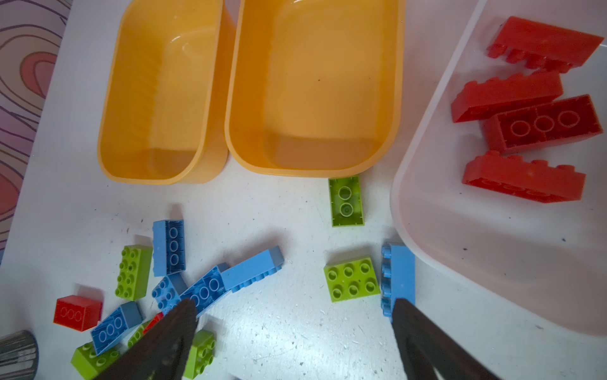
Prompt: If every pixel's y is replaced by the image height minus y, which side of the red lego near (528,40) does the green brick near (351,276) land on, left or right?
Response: left

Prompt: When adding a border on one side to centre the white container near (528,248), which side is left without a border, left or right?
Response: left

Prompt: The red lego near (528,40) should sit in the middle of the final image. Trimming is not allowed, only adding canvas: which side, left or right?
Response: right

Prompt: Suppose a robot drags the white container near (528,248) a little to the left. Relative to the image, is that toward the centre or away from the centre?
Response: toward the centre

